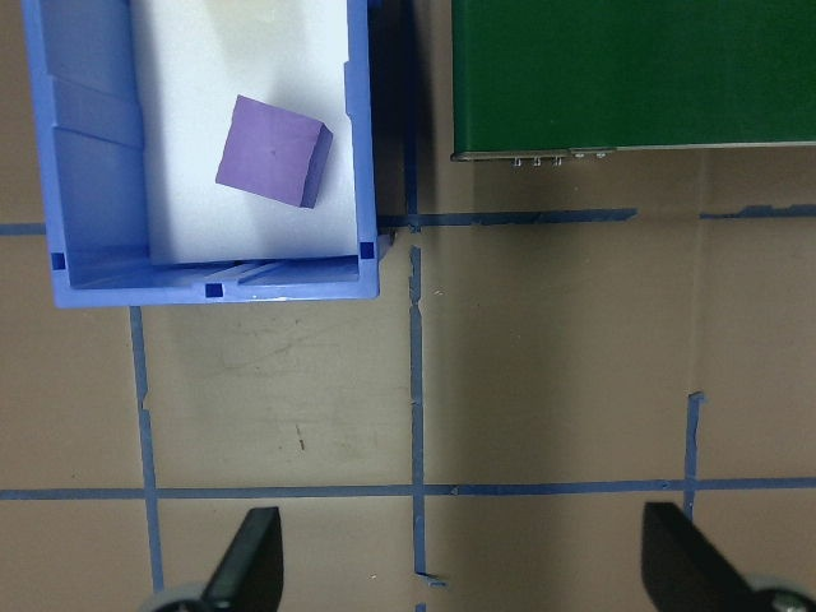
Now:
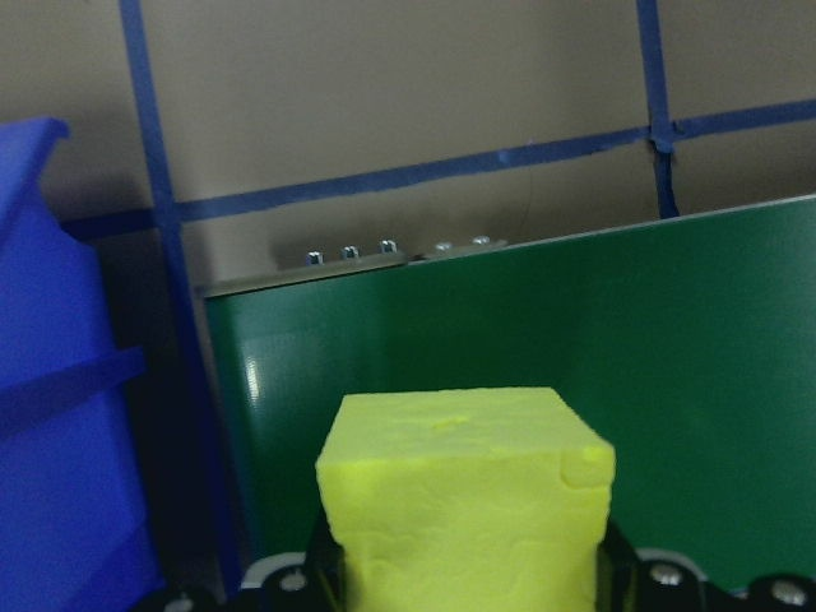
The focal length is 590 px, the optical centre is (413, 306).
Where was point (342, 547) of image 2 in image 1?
on the gripper
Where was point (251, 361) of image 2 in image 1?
out of view
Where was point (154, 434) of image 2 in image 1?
[373, 53]
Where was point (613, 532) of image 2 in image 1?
on the gripper
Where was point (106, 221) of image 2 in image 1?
out of view
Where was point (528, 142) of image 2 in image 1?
out of view
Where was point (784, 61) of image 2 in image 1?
out of view
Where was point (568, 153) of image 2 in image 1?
out of view
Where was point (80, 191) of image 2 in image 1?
out of view
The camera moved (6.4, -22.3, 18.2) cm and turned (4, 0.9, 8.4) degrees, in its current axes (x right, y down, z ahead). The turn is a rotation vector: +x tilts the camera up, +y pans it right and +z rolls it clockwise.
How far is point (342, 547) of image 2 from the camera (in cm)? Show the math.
In image 1: it moves with the camera, so can't triangulate
Depth by eye ~ 12.3 cm
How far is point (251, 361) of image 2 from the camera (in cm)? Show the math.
In image 1: out of view, so can't triangulate
Depth by eye ~ 22.2 cm
